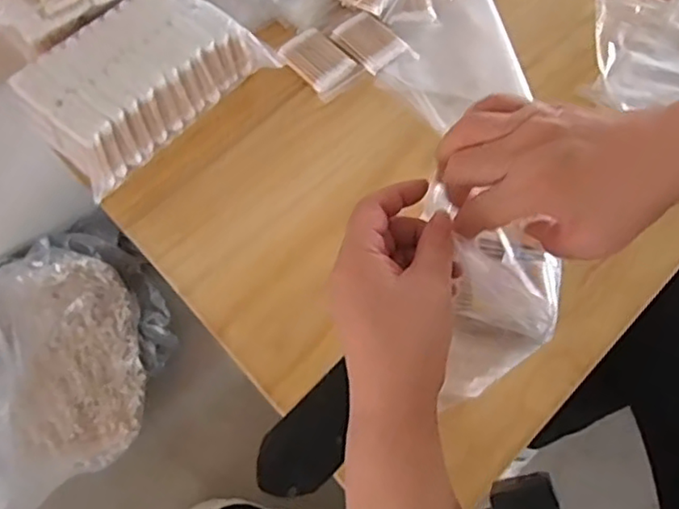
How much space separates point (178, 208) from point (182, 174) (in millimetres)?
40

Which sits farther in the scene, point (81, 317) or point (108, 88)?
point (81, 317)

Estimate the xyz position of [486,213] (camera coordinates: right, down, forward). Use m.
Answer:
(0.087, -0.025, 0.369)

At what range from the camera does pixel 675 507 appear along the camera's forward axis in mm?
558

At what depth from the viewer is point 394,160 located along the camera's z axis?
646 millimetres

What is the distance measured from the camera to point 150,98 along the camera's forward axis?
0.593 m

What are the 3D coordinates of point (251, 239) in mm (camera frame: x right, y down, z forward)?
(-85, -16, 617)

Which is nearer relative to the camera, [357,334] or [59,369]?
[357,334]

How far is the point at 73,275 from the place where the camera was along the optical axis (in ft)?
3.379

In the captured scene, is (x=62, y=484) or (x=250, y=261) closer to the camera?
(x=250, y=261)

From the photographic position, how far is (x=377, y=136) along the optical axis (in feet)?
2.157

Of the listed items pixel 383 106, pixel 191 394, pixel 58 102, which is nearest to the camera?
pixel 58 102

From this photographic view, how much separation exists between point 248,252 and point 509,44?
386 mm

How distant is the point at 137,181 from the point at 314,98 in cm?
20.4

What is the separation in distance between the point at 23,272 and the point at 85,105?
0.523 m

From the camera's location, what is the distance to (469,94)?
2.270ft

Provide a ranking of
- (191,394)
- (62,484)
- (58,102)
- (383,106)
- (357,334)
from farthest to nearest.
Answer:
(191,394), (62,484), (383,106), (58,102), (357,334)

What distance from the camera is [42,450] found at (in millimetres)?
931

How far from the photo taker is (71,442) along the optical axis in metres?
0.949

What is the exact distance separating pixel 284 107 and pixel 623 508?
2.669 ft

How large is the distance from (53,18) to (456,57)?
1.388 ft

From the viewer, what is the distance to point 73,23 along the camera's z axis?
2.093 feet

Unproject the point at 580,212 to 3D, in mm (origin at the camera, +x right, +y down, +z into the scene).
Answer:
(139, -25, 355)
